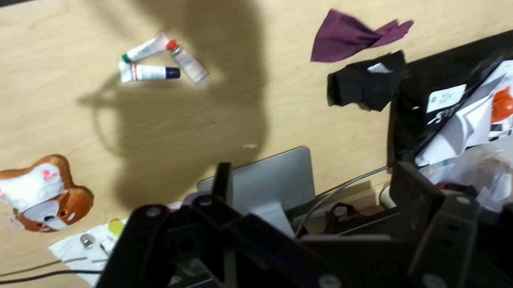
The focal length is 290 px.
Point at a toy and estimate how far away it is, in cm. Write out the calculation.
Location: (46, 196)
Endpoints: (35, 162), (57, 231)
Apparent span = √((57 - 35)² + (231 - 162)²) = 72 px
True span ≈ 11.8 cm
Depth = focal length × true span / apparent span = 290 × 11.8 / 72 = 47.5 cm
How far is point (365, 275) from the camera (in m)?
0.082
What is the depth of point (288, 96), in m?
0.541
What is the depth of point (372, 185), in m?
0.747
